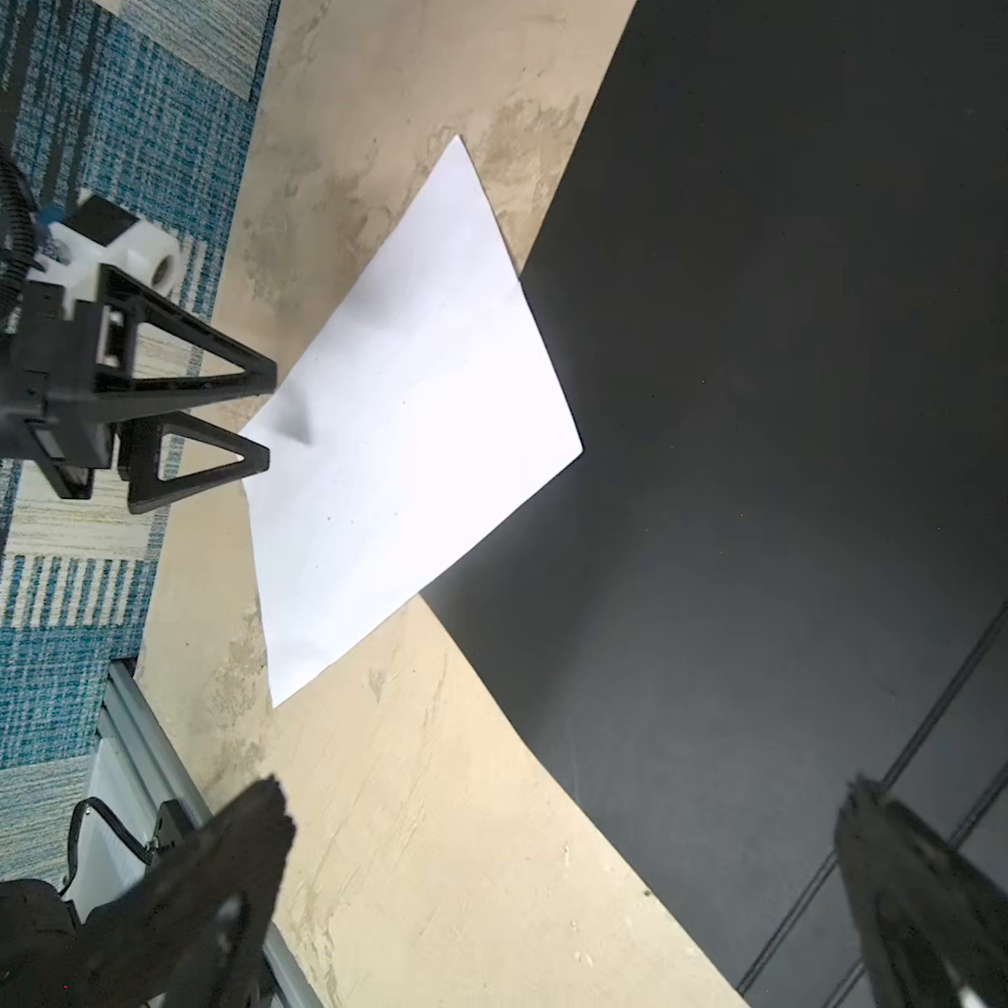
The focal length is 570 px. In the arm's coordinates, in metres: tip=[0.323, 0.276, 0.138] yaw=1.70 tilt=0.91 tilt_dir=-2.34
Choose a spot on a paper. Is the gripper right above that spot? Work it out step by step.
Paper: pixel (414, 425)
Where the gripper would land: (782, 721)
Gap right in the picture ~ -0.196 m
Gap up in the picture ~ 0.134 m
Picture right, in the arm's axes = (cos(yaw), sin(yaw)) = (cos(1.70), sin(1.70)) = (-0.129, 0.992)
Picture up, in the arm's axes = (-sin(yaw), cos(yaw)) = (-0.992, -0.129)
Move = gap right * picture right + gap up * picture up = -0.196 * (-0.129, 0.992) + 0.134 * (-0.992, -0.129) = (-0.108, -0.212) m
Goal = tip + move = (0.323, 0.276) + (-0.108, -0.212) = (0.215, 0.064) m
Distance to move = sqrt((-0.108)**2 + (-0.212)**2) = 0.238 m
Lined up (within 0.02 m)? 0.238 >= 0.02, so no
